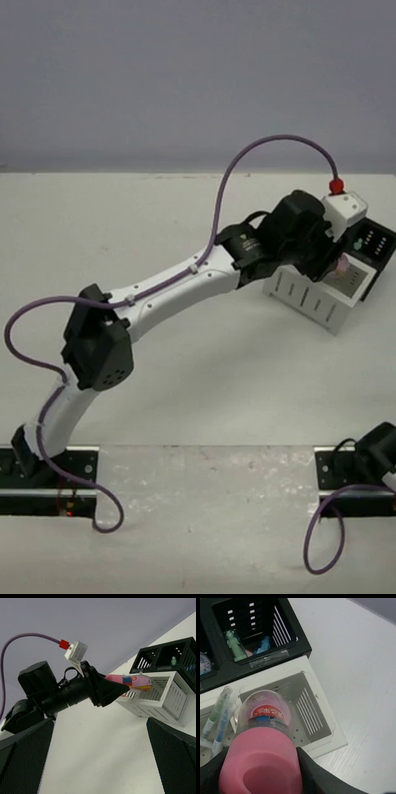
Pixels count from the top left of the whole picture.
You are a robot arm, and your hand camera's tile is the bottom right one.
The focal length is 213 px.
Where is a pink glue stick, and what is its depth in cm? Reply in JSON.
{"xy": [259, 783], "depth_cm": 10.1}
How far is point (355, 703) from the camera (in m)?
0.36
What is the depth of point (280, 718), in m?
0.14
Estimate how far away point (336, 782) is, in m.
0.09
